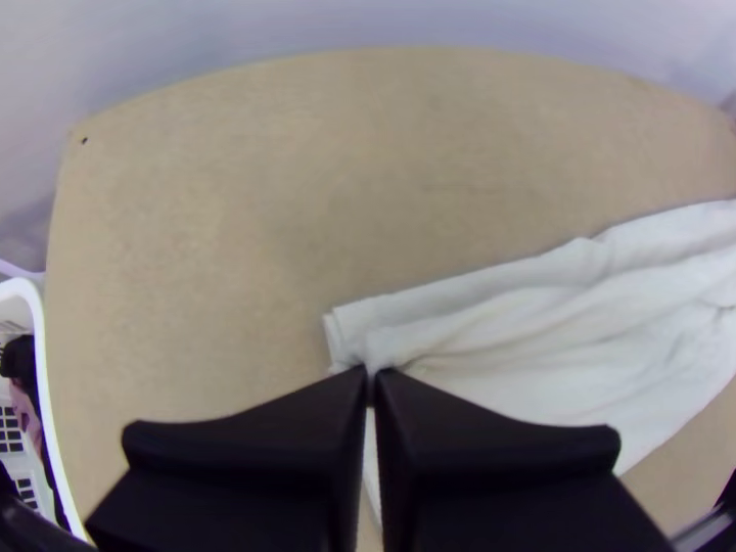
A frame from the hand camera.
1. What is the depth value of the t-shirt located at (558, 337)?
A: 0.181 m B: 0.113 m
A: 0.181 m
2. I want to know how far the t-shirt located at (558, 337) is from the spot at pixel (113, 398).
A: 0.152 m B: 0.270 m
B: 0.270 m
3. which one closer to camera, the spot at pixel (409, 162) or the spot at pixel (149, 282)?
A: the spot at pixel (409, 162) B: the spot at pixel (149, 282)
B: the spot at pixel (149, 282)
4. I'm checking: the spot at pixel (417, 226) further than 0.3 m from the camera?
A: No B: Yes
A: No
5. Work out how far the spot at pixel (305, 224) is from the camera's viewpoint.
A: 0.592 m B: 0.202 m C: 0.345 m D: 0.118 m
B: 0.202 m
